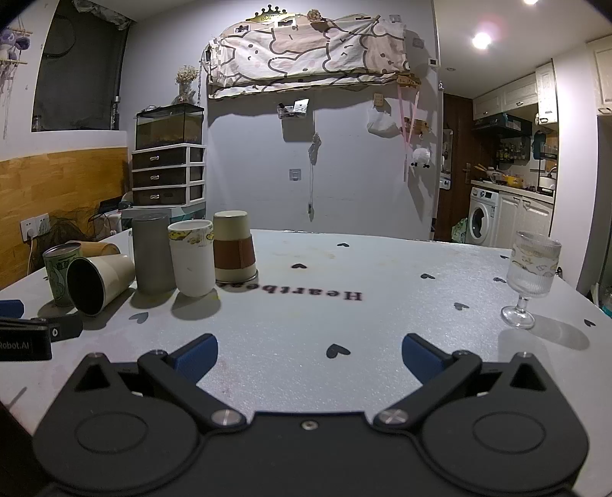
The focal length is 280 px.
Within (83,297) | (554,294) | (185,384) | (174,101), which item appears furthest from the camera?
(174,101)

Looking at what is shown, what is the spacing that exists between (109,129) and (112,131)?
0.099m

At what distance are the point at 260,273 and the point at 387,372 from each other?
11.65 inches

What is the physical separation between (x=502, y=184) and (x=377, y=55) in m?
2.114

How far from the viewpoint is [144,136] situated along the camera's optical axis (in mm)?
1130

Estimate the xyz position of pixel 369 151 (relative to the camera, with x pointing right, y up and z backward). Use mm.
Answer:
(261, 518, -1214)

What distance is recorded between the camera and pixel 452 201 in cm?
312.5

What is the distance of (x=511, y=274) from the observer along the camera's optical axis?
1.043ft

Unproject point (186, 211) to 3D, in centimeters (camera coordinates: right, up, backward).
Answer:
(-57.9, 24.5, -120.3)

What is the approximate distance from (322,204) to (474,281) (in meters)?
0.950

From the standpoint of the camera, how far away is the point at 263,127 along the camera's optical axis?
1236 millimetres

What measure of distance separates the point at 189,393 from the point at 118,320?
33.6 centimetres

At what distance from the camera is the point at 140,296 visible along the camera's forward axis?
379 millimetres

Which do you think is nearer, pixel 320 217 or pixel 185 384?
pixel 185 384

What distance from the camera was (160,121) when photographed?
110.0 centimetres

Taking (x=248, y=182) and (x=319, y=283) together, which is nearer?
(x=319, y=283)

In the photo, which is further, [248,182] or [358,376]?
[248,182]

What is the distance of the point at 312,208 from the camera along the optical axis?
134.1 centimetres

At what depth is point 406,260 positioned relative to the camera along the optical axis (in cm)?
56.2

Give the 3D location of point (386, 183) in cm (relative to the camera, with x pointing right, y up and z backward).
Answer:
(34.5, 37.8, -125.2)

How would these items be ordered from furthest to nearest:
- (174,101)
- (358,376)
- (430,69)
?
(174,101)
(430,69)
(358,376)

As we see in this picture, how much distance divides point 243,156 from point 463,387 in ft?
4.611

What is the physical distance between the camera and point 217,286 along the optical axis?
42.6 cm
